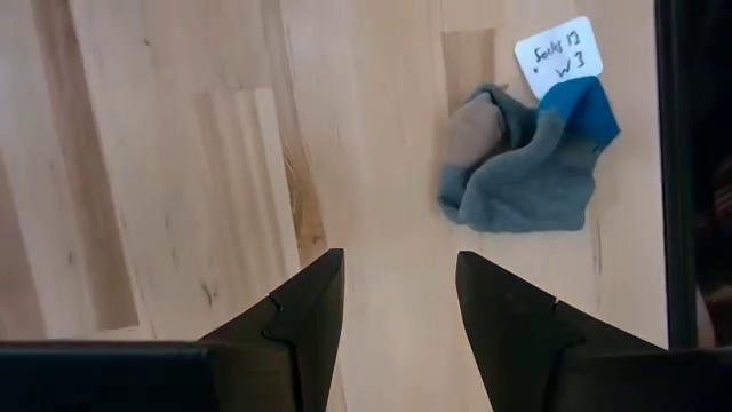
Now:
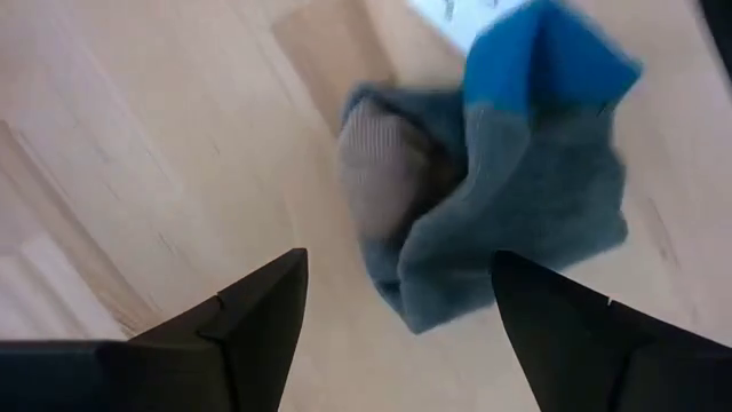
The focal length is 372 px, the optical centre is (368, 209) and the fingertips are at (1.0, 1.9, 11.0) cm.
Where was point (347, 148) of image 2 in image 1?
[467, 111]
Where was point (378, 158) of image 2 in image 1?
[481, 123]
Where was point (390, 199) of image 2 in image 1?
[475, 148]
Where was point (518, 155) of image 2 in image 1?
[550, 150]
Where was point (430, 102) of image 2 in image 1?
[516, 106]
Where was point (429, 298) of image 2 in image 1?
[477, 206]
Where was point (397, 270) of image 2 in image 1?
[467, 183]
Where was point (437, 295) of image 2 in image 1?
[481, 207]
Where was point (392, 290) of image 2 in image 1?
[447, 203]
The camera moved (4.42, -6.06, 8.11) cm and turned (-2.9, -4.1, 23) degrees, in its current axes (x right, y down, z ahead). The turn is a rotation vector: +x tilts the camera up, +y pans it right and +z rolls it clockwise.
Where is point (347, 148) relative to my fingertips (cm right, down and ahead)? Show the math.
In image 1: (467, 111)
Lens distortion: small
Without the rotation = (467, 111) rotated by (2.9, 4.1, -23) degrees = (445, 51)
Shift in x = 445 − 347 = 98 px
Pixels from centre = 445 − 368 = 77 px
Depth = (focal length × move right − pixels from centre × move ahead) ÷ shift = (372 × 4.42 − 77 × 8.11) ÷ 98 = (1644.24 − 624.47) ÷ 98 = 1019.77 ÷ 98 = 10.4 cm
Right of the camera = (x − centre x) × depth ÷ focal length = (347 − 368) × 10.4 ÷ 372 = -0.6 cm
Down from the camera = (y − centre y) × depth ÷ focal length = (148 − 209) × 10.4 ÷ 372 = -1.7 cm
Offset = (right, down, depth) − fingertips = (-0.6, -1.7, 10.4) − (1.0, 1.9, 11.0) = (-1.6, -3.6, -0.6) cm
Between the fingers? no
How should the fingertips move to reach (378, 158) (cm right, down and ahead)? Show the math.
In image 1: (481, 123)
Lens distortion: small
Without the rotation = (481, 123) rotated by (2.9, 4.1, -23) degrees = (464, 57)
Shift in y = 57 − 158 = -101 px
Pixels from centre = 57 − 209 = -152 px
Depth = (focal length × move down − pixels from centre × move ahead) ÷ shift = (372 × (-6.06) − (-152) × 8.11) ÷ (-101) = (-2254.32 − (-1232.72)) ÷ (-101) = -1021.6 ÷ (-101) = 10.1 cm
Right of the camera = (x − centre x) × depth ÷ focal length = (378 − 368) × 10.1 ÷ 372 = 0.3 cm
Down from the camera = (y − centre y) × depth ÷ focal length = (158 − 209) × 10.1 ÷ 372 = -1.4 cm
Offset = (right, down, depth) − fingertips = (0.3, -1.4, 10.1) − (1.0, 1.9, 11.0) = (-0.7, -3.3, -0.9) cm
Between the fingers? no
